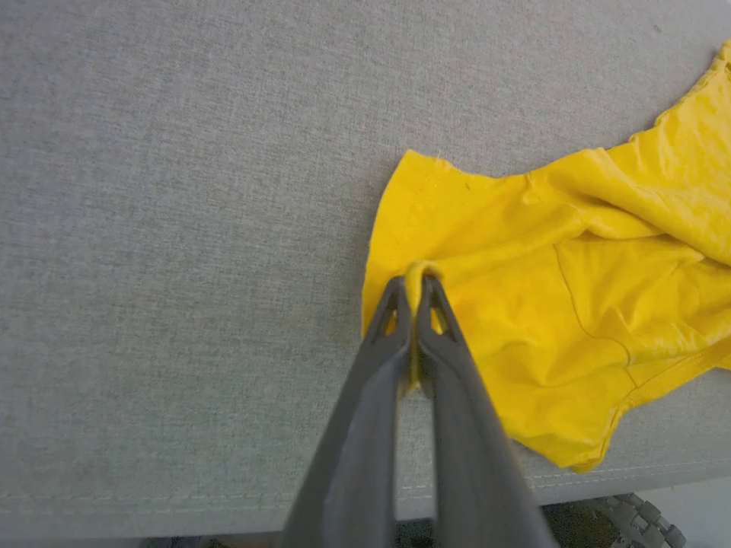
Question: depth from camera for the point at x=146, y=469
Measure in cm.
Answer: 13.7

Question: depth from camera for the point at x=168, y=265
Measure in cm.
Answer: 14.0

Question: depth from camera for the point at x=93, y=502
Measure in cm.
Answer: 13.4

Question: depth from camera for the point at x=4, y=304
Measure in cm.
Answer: 12.7

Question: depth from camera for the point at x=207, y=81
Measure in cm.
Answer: 15.0

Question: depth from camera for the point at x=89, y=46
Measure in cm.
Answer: 14.2

